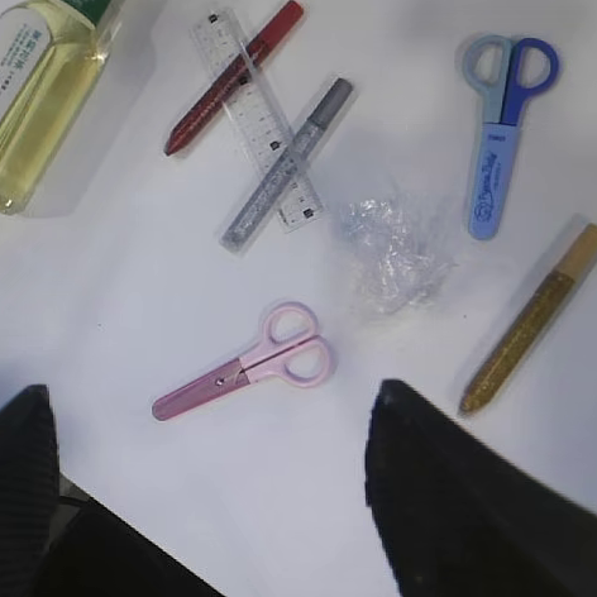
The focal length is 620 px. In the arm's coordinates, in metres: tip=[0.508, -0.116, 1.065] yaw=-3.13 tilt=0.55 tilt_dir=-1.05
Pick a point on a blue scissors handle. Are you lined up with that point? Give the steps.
Blue scissors handle: at (519, 94)
Spot straight below the gripper: (328, 330)
Gap right in the image ≈ 0.114 m
Gap up in the image ≈ 0.142 m
Image right, in the arm's axes = (cos(yaw), sin(yaw)) = (cos(-3.13), sin(-3.13)) = (-1.000, -0.012)
Image up, in the arm's axes = (-sin(yaw), cos(yaw)) = (0.012, -1.000)
Move = gap right × image right + gap up × image up = 0.114 × (-1.000, -0.012) + 0.142 × (0.012, -1.000) = (-0.112, -0.143) m
Goal = tip + move = (0.508, -0.116) + (-0.112, -0.143) = (0.396, -0.259) m
Length of the move = √((-0.112)² + (-0.143)²) = 0.182 m
Lined up (within 0.02 m)? 0.182 ≥ 0.02, so no
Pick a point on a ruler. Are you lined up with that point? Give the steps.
Ruler: at (257, 115)
Spot straight below the gripper: (328, 330)
Gap right in the image ≈ -0.044 m
Gap up in the image ≈ 0.141 m
Image right, in the arm's axes = (cos(yaw), sin(yaw)) = (cos(-3.13), sin(-3.13)) = (-1.000, -0.012)
Image up, in the arm's axes = (-sin(yaw), cos(yaw)) = (0.012, -1.000)
Move = gap right × image right + gap up × image up = -0.044 × (-1.000, -0.012) + 0.141 × (0.012, -1.000) = (0.046, -0.140) m
Goal = tip + move = (0.508, -0.116) + (0.046, -0.140) = (0.554, -0.256) m
Length of the move = √(0.046² + (-0.140)²) = 0.147 m
Lined up (within 0.02 m)? 0.147 ≥ 0.02, so no
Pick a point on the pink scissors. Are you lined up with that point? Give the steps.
Pink scissors: at (268, 359)
Spot straight below the gripper: (328, 330)
Gap right in the image ≈ -0.037 m
Gap up in the image ≈ -0.019 m
Image right, in the arm's axes = (cos(yaw), sin(yaw)) = (cos(-3.13), sin(-3.13)) = (-1.000, -0.012)
Image up, in the arm's axes = (-sin(yaw), cos(yaw)) = (0.012, -1.000)
Move = gap right × image right + gap up × image up = -0.037 × (-1.000, -0.012) + (-0.019) × (0.012, -1.000) = (0.037, 0.019) m
Goal = tip + move = (0.508, -0.116) + (0.037, 0.019) = (0.545, -0.097) m
Length of the move = √(0.037² + 0.019²) = 0.042 m
Lined up (within 0.02 m)? 0.042 ≥ 0.02, so no
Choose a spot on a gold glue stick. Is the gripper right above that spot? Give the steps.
Gold glue stick: at (583, 254)
Spot straight below the gripper: (328, 330)
Gap right in the image ≈ 0.142 m
Gap up in the image ≈ 0.043 m
Image right, in the arm's axes = (cos(yaw), sin(yaw)) = (cos(-3.13), sin(-3.13)) = (-1.000, -0.012)
Image up, in the arm's axes = (-sin(yaw), cos(yaw)) = (0.012, -1.000)
Move = gap right × image right + gap up × image up = 0.142 × (-1.000, -0.012) + 0.043 × (0.012, -1.000) = (-0.141, -0.045) m
Goal = tip + move = (0.508, -0.116) + (-0.141, -0.045) = (0.367, -0.161) m
Length of the move = √((-0.141)² + (-0.045)²) = 0.148 m
Lined up (within 0.02 m)? 0.148 ≥ 0.02, so no
